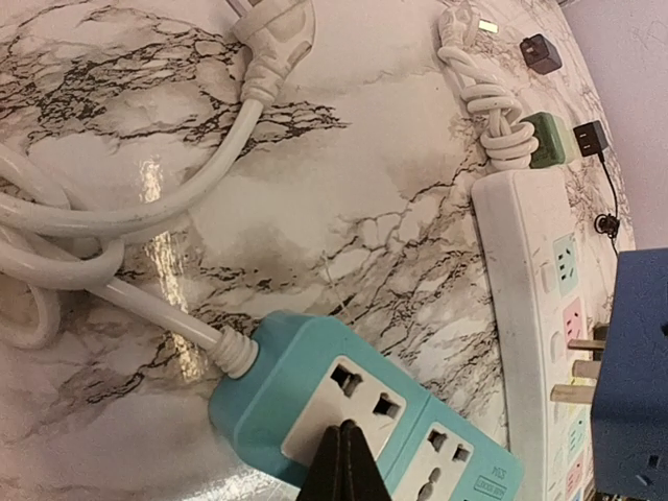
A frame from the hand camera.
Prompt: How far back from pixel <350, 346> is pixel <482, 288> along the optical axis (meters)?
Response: Roughly 0.084 m.

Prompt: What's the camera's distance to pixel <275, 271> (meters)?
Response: Roughly 0.123 m.

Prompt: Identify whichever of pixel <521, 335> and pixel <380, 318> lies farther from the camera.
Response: Pixel <521, 335>.

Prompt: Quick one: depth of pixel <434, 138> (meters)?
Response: Roughly 0.177 m.

